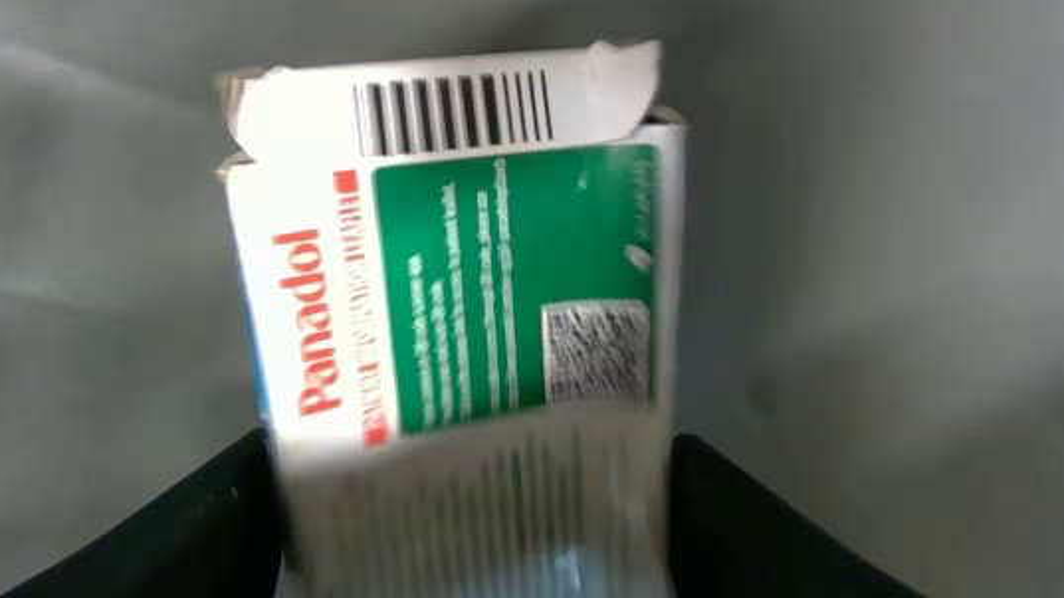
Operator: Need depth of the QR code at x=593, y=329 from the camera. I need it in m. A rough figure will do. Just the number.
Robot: 0.07
